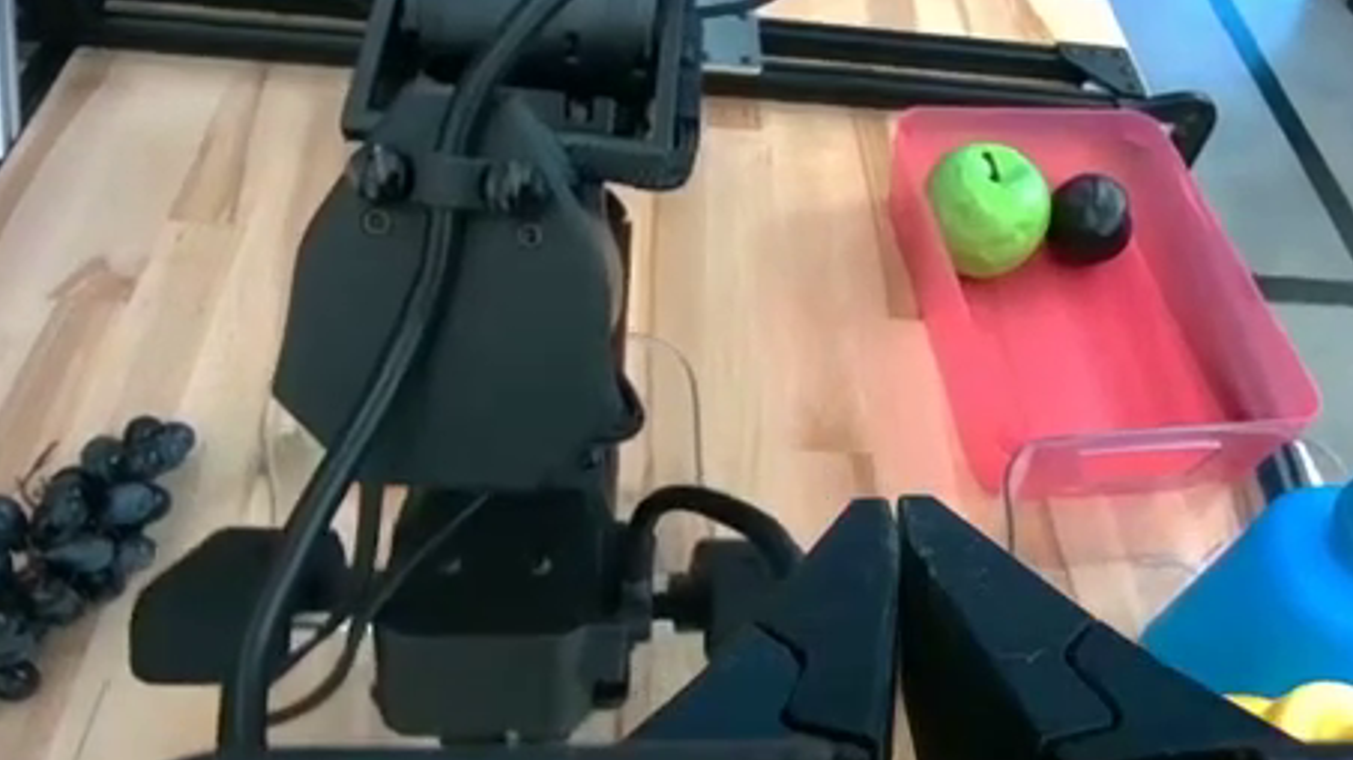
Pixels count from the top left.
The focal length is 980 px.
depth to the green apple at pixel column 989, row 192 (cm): 57.1
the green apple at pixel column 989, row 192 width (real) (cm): 6.9
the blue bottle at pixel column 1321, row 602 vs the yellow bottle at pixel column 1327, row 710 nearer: yellow bottle
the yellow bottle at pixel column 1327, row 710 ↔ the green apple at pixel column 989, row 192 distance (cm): 36.1
